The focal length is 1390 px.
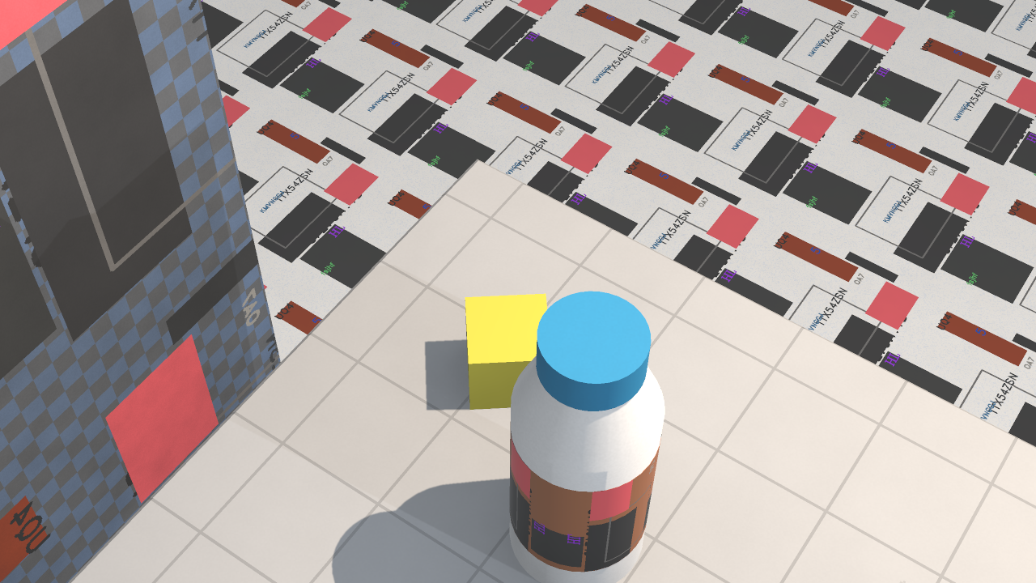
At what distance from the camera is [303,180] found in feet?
5.853

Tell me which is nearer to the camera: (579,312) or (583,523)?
(579,312)

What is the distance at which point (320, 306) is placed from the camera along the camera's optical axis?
1.660m

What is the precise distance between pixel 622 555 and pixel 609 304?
3.75 inches

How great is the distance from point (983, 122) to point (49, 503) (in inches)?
58.40

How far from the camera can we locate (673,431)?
0.473 meters

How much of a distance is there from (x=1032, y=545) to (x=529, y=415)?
0.183 metres

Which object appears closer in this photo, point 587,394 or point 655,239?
point 587,394

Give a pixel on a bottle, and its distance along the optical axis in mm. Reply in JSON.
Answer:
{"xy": [584, 442], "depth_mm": 372}

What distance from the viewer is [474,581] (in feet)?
1.438

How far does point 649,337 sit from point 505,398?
0.390 feet

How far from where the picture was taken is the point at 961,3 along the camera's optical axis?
2.005m

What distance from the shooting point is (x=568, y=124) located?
6.068 feet

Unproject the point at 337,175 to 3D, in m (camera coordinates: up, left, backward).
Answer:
(0.150, 0.232, -1.790)

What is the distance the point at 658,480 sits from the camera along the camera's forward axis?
46.1 cm

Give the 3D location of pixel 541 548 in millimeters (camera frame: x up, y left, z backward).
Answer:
(-78, -7, -420)

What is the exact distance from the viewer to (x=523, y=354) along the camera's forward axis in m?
0.458

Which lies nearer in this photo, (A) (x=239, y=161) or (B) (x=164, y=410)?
(B) (x=164, y=410)
